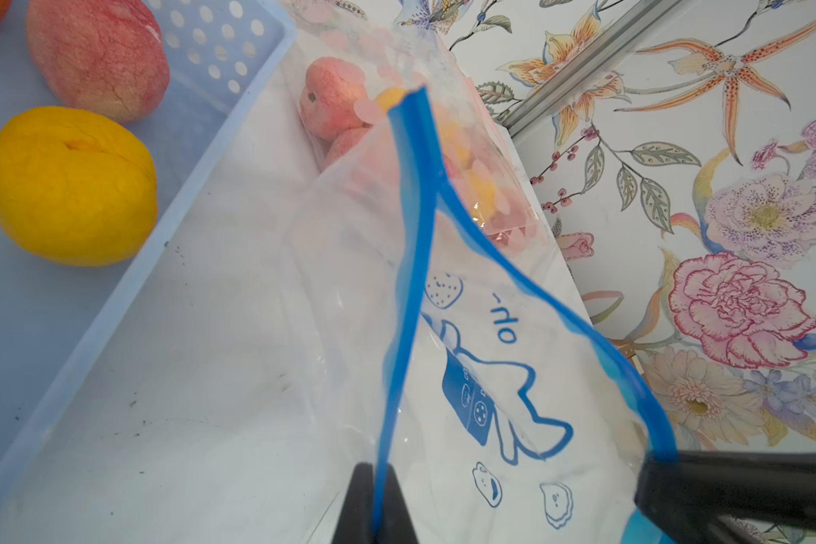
1. A point further along the ray from the yellow citrus at x=67, y=169 past the pink peach at x=334, y=79 lies on which side of the pink peach at x=334, y=79, left or right?
(1) right
(2) left
1
2. If both were identical tools, which would look larger to this wrist camera, the yellow citrus at x=67, y=169 or the pink peach at x=334, y=79?
(1) the pink peach
(2) the yellow citrus
2
3. Would moving the yellow citrus at x=67, y=169 leftward in the camera view bring it horizontally closer to the pink peach at x=334, y=79?
(1) yes
(2) no
2
